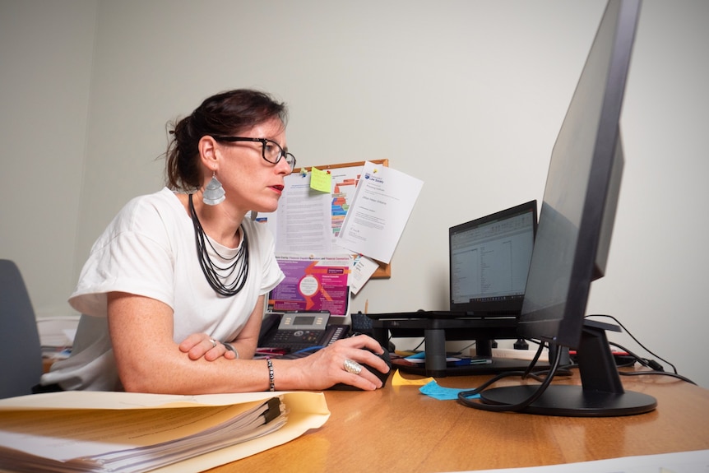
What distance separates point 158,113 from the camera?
2.28m

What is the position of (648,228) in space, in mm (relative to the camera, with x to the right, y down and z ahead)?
(965, -27, 1582)

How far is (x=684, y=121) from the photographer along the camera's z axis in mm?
1604

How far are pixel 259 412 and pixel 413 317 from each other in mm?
737

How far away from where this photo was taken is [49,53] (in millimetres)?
2189

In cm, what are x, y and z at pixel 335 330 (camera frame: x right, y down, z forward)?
(-6, 31, 159)

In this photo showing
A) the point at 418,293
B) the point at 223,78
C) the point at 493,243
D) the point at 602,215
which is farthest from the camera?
the point at 223,78

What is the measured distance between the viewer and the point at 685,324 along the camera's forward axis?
1.52 m

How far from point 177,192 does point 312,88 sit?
3.20 ft

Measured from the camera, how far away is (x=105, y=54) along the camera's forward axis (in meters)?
2.42

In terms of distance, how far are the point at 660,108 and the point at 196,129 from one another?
150 cm

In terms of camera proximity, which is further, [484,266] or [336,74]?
[336,74]

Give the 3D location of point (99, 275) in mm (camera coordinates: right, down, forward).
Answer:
(-485, 75, 916)

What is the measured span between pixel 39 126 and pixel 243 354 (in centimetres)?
163

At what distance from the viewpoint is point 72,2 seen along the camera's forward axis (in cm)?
232

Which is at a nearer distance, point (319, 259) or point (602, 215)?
point (602, 215)

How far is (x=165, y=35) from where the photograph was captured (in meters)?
2.32

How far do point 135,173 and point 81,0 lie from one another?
36.6 inches

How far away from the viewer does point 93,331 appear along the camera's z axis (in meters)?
1.12

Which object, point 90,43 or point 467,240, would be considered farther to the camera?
point 90,43

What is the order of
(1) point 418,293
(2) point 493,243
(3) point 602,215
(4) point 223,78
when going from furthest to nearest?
1. (4) point 223,78
2. (1) point 418,293
3. (2) point 493,243
4. (3) point 602,215

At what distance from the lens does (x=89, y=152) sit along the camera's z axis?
2.36 meters

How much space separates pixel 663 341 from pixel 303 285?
123cm
